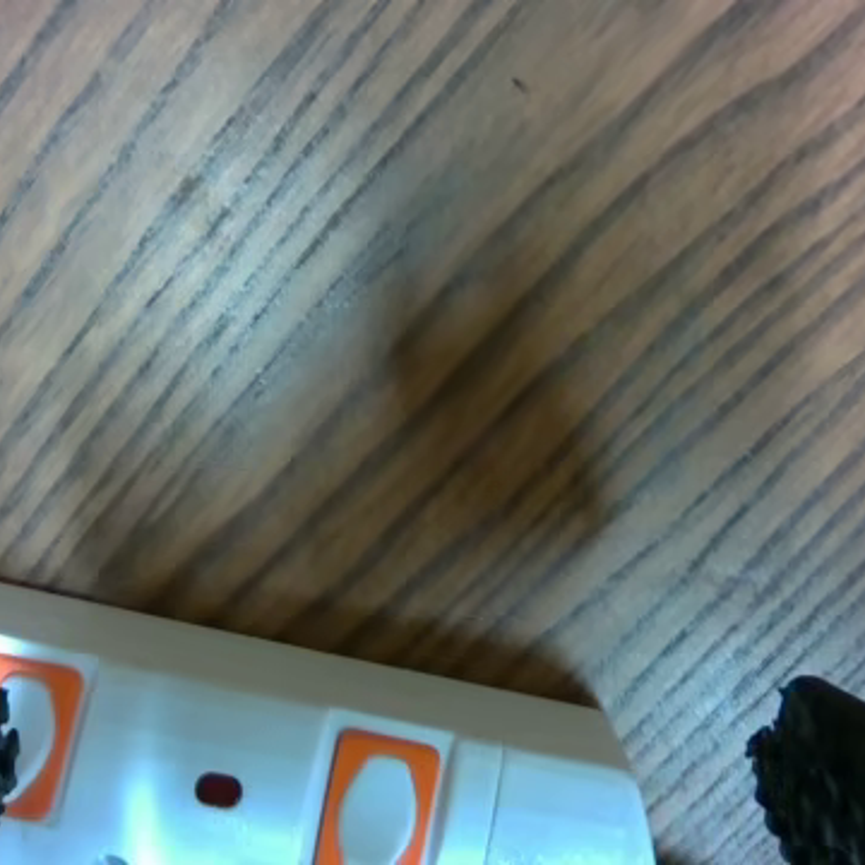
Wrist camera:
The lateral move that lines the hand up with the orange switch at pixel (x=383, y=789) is 2 mm left.
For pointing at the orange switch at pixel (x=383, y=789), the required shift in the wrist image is down.
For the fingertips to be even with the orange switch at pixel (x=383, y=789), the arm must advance 8 mm.
